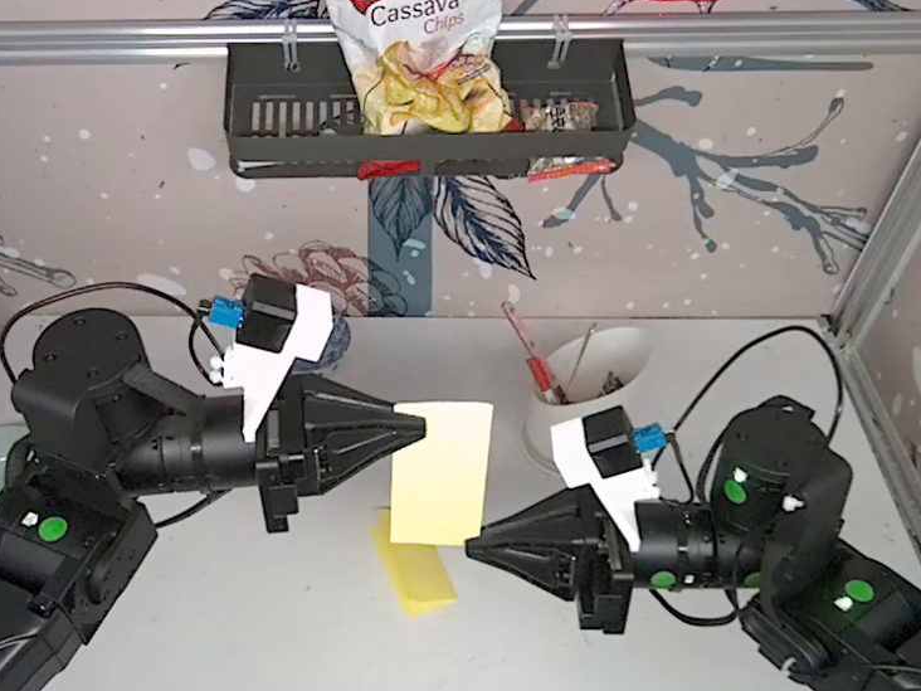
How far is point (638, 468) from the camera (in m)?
0.54
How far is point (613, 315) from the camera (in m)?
1.29
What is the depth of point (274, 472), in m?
0.51
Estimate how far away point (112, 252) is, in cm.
120.3
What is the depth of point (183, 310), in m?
0.45
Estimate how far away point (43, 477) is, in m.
0.54
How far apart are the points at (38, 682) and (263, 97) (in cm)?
67.5
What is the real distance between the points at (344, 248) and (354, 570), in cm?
44.1
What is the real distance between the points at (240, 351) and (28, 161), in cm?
73.5
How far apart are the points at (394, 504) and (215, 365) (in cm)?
16.5
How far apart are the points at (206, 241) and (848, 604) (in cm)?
88.5
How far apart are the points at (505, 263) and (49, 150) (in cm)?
59.3
